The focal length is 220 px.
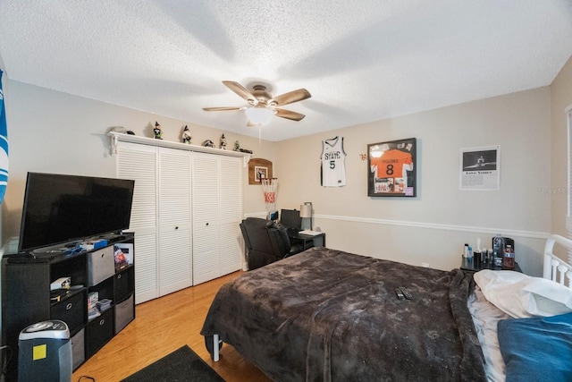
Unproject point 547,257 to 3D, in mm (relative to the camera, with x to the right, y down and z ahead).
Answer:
(1937, 490, 1637)

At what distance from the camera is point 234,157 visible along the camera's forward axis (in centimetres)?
395

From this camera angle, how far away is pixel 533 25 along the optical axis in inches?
56.1

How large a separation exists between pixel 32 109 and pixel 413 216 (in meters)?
4.50

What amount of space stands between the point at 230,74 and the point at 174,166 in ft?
5.80

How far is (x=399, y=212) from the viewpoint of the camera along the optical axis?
3166 millimetres

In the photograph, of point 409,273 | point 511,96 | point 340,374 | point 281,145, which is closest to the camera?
point 340,374

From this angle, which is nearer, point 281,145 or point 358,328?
point 358,328

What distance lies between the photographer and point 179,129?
10.7 ft

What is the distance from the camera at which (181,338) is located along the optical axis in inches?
86.1

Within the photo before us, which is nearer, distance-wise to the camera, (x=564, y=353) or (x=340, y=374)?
(x=564, y=353)

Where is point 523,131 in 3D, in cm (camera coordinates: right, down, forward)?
(253, -64, 236)

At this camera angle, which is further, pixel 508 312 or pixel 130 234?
pixel 130 234

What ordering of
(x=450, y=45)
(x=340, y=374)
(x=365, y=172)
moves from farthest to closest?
(x=365, y=172), (x=450, y=45), (x=340, y=374)

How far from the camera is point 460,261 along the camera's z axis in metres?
2.73

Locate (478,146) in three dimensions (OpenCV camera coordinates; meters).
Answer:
(2.26, -0.52, 2.59)

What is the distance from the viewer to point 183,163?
10.7 ft

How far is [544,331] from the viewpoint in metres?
0.98

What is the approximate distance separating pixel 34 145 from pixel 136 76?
1.26 m

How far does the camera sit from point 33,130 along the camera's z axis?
2.17 m

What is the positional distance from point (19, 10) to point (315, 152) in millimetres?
3534

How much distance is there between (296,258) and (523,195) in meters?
2.53

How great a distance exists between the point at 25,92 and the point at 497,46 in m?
4.13
